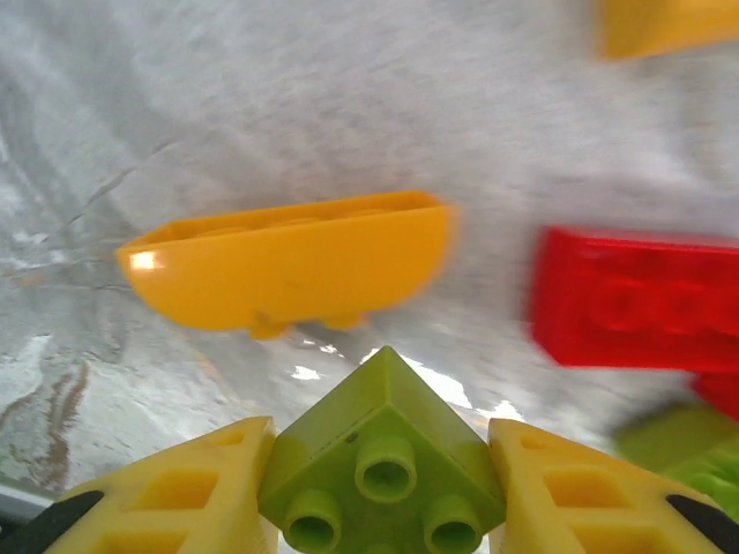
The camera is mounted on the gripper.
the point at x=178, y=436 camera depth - 12.9 centimetres
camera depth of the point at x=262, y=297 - 8.7 centimetres
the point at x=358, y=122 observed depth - 11.0 centimetres
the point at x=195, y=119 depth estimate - 10.6 centimetres
